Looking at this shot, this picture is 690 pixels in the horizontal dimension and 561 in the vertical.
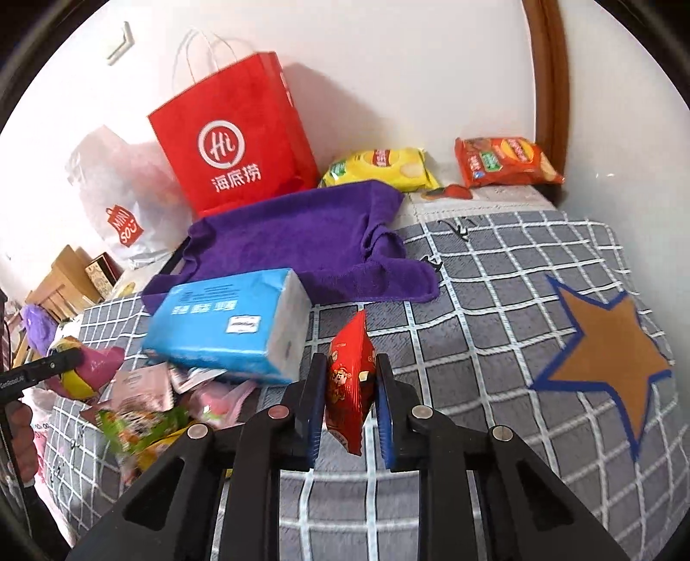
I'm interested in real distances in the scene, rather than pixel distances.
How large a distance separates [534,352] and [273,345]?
0.197m

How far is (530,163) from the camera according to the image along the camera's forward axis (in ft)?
1.110

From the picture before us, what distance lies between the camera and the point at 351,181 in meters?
0.383

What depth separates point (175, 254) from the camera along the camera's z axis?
36.6 cm

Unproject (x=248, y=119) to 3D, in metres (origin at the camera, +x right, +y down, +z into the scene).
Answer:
(-0.146, -0.251, 0.302)

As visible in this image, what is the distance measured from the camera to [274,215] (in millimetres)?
406

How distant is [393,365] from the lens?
0.198 meters

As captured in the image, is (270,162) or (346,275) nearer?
(346,275)

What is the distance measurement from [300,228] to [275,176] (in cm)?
10.0

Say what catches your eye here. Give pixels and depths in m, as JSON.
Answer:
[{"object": "small red snack packet", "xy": [349, 380], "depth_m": 0.093}]

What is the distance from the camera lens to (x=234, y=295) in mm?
204

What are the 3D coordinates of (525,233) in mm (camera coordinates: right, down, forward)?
(213, -74, 266)

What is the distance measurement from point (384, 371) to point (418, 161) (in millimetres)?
394

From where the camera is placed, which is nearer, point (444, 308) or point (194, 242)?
point (444, 308)

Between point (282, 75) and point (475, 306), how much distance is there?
42.8 centimetres

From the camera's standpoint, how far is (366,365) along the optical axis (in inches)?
3.96

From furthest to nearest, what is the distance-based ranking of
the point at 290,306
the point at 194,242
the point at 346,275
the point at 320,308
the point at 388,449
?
the point at 194,242, the point at 320,308, the point at 346,275, the point at 290,306, the point at 388,449

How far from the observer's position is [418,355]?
0.650 ft
